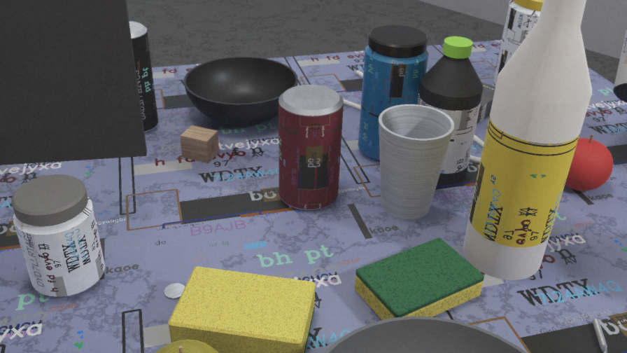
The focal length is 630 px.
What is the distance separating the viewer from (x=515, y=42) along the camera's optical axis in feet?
2.868

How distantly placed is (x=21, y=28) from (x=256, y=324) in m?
0.317

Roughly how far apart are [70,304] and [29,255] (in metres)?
0.057

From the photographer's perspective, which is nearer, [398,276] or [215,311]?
[215,311]

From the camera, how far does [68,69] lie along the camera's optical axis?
0.557m

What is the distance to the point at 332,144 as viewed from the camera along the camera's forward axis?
2.097 ft

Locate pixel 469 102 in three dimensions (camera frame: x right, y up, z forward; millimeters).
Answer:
(167, 79, 675)

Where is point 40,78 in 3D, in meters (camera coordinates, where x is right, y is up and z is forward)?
(-0.242, 0.087, 0.557)

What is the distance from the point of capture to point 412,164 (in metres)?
0.625

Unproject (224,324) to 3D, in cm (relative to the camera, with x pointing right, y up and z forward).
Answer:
(-7.0, -11.6, 49.5)

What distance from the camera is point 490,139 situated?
54.7 centimetres

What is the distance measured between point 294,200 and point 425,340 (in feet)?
0.787

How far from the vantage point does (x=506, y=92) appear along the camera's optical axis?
514 millimetres

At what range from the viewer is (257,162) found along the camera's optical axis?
0.758 metres

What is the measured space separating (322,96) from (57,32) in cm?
25.4

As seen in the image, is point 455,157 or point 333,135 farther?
point 455,157

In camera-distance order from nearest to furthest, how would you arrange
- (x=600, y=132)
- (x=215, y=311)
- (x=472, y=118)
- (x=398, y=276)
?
(x=215, y=311), (x=398, y=276), (x=472, y=118), (x=600, y=132)

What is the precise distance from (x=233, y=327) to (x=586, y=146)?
1.467 ft

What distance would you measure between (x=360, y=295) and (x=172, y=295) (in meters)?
0.169

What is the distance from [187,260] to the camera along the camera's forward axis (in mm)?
608

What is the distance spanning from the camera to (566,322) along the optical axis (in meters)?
0.553

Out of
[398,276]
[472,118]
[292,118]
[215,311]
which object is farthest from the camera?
[472,118]
